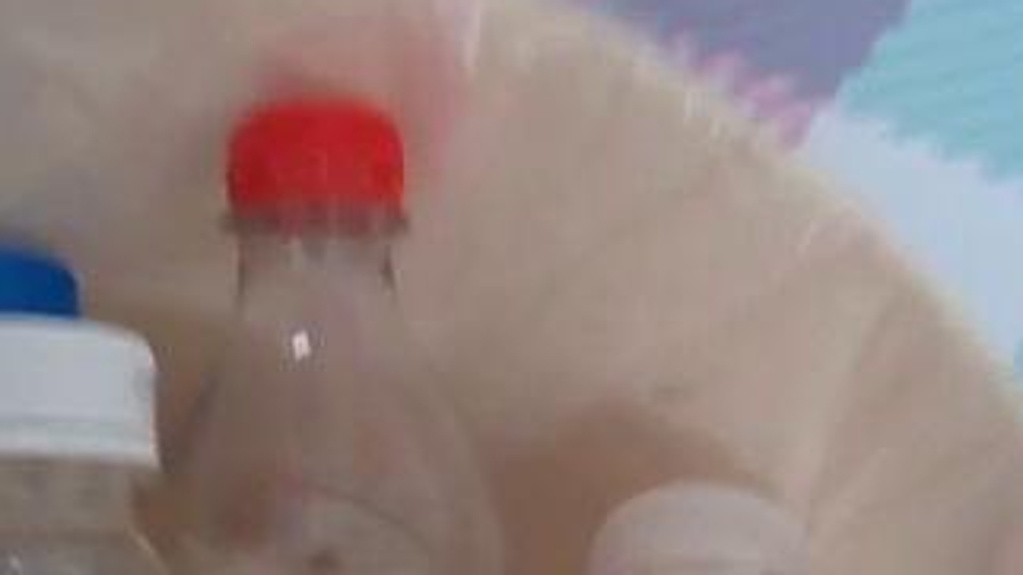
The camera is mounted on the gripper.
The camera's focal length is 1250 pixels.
[request] If you stood opposite the camera facing the lens, which side is the red cap at (293, 154) on, right or left? Return JSON.
[reply] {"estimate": "right"}
[request] If the robot must leave behind whichever item appears nearer the bottom of the photo, which of the red cap at (293, 154) or the white cap at (11, 385) does it take? Return JSON.
[reply] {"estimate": "the red cap"}
[request] If the goal is to get the white cap at (11, 385) nearer the photo's vertical midline, should I tap its right or left side? Return JSON.
[reply] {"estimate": "left"}
[request] Looking at a see-through print of this image from the printed side, is the red cap at (293, 154) to the right or left of the white cap at (11, 385)? Return JSON.
[reply] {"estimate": "right"}
